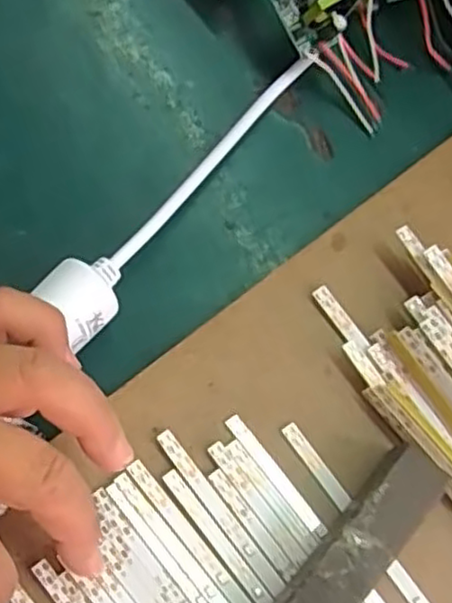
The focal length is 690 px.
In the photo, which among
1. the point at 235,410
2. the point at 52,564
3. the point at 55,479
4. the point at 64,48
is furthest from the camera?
the point at 64,48

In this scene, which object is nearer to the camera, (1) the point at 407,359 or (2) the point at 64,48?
(1) the point at 407,359

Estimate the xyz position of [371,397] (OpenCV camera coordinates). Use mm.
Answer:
(53, 36, 264)

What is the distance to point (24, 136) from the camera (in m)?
0.289

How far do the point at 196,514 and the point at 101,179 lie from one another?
14.1 cm

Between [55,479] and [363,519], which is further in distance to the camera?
[363,519]

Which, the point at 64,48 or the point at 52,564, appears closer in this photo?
the point at 52,564

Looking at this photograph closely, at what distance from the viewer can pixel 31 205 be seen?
0.282 metres

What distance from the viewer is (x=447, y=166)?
30.9 centimetres

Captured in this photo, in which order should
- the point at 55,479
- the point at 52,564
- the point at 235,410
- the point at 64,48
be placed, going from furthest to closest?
the point at 64,48 > the point at 235,410 > the point at 52,564 > the point at 55,479

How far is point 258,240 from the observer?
0.952ft

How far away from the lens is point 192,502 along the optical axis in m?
0.248

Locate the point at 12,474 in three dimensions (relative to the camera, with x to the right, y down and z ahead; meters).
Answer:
(-0.061, 0.049, 0.187)

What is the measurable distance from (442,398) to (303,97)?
0.460ft

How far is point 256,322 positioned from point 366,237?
57 millimetres

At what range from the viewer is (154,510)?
9.63 inches

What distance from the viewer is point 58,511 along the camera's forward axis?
0.194 m

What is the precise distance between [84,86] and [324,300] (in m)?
0.138

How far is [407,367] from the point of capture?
0.273 m

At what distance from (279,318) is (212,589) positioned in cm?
10.5

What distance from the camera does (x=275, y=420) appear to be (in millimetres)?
262

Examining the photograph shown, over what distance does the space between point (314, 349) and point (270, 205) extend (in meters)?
0.064

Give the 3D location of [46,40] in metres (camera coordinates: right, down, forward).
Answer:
(-0.079, -0.113, 0.307)
